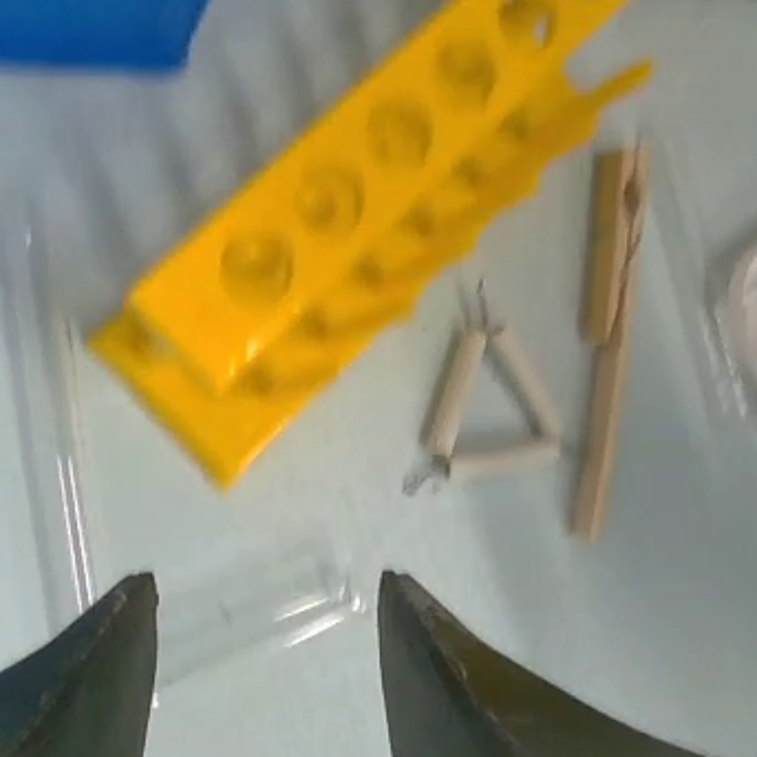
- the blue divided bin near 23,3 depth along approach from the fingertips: 20.7 cm
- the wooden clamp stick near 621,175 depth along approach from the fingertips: 26.9 cm
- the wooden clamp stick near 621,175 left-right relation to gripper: right
